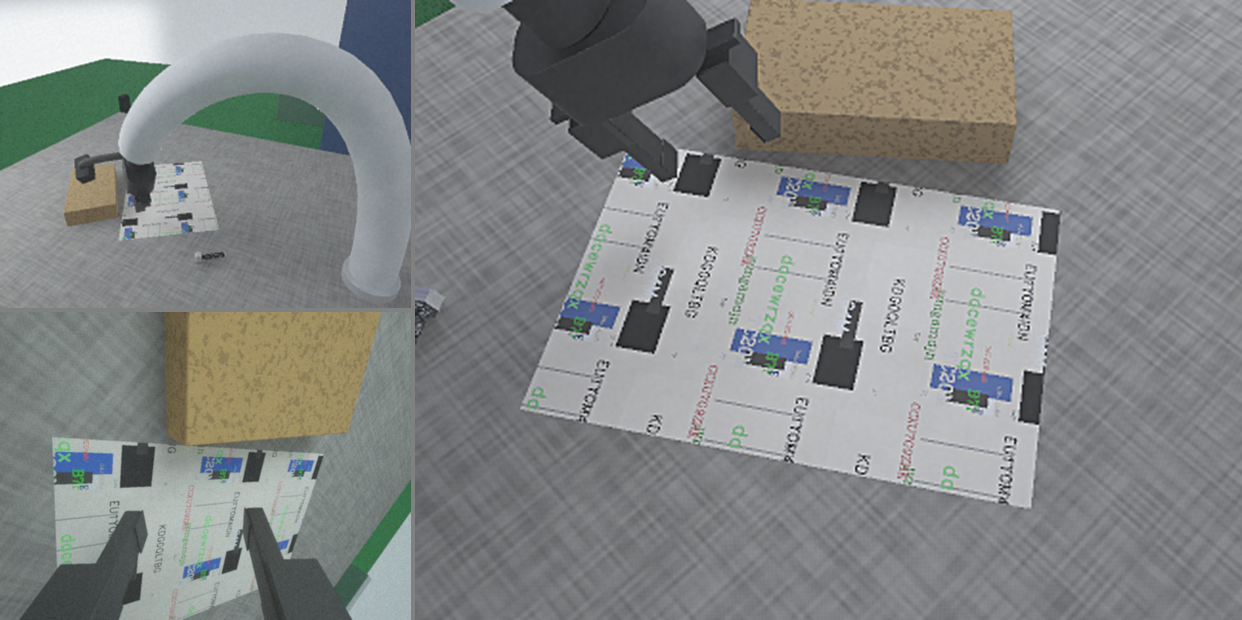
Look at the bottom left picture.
how far to the box from the fingertips
Use inches.
4.4
Is the sheet of paper further left than the gripper is?
Yes.
gripper pushed 5 in where it points... still short of the sheet of paper?
No.
